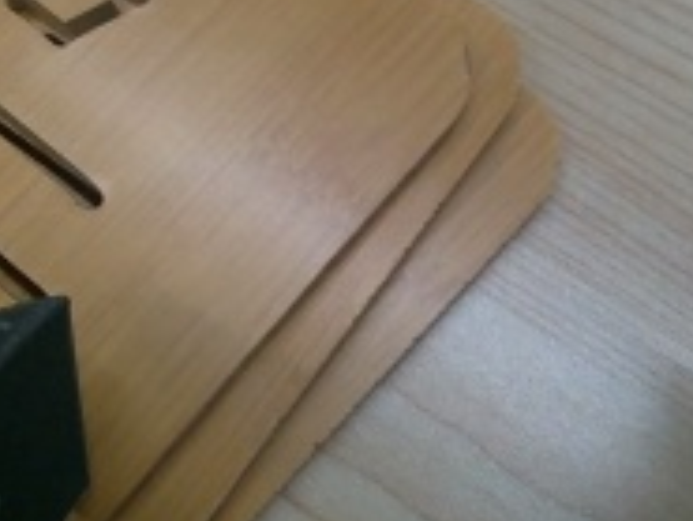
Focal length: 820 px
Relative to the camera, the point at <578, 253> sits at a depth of 117 mm.
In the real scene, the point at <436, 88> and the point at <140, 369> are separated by 57 mm, point to point.
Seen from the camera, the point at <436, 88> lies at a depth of 117 mm.
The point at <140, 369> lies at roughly 106 mm from the camera.
